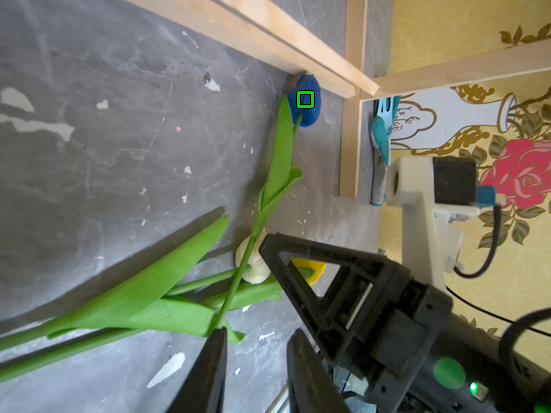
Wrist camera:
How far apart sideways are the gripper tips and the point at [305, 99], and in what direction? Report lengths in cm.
4.7cm to the right

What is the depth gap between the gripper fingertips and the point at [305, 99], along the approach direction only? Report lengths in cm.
Approximately 16.7cm

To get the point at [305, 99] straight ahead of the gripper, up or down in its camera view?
Up

